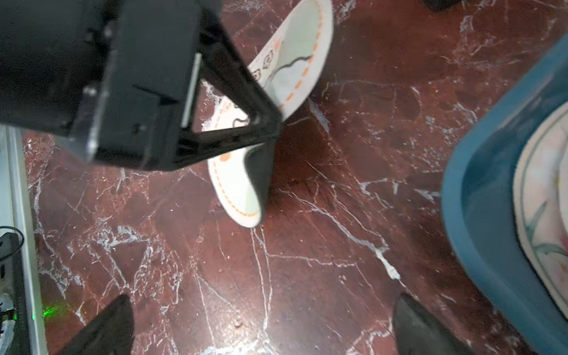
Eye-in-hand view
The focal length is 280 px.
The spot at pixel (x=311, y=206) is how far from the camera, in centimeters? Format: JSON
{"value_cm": 23.3}
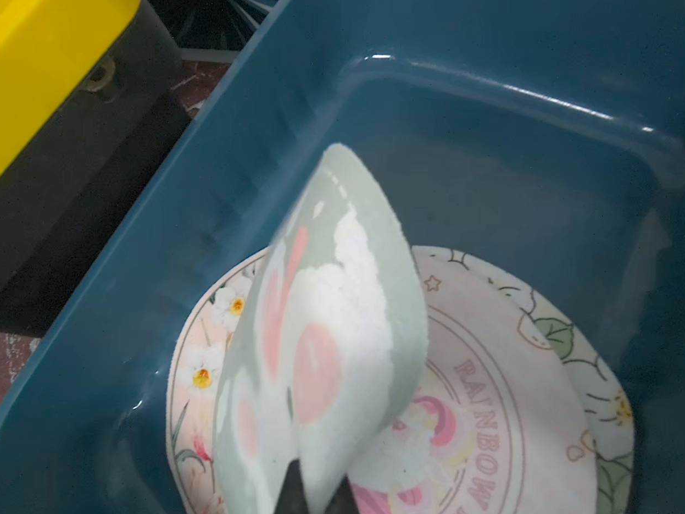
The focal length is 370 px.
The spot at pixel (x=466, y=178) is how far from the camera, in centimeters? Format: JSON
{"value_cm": 23.0}
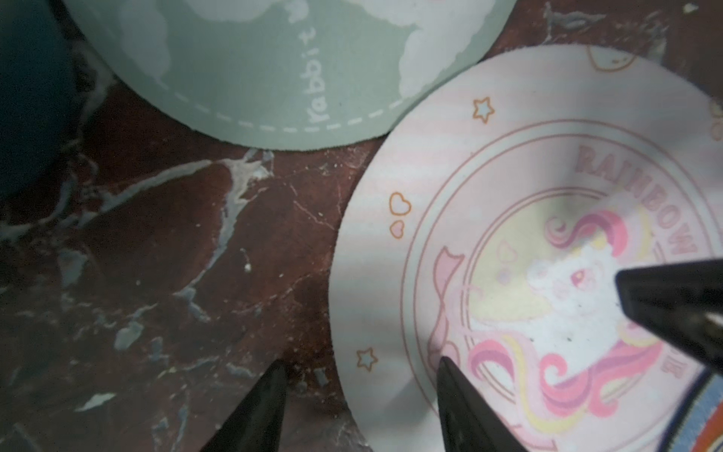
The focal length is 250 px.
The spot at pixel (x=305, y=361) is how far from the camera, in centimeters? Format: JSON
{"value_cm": 9.8}
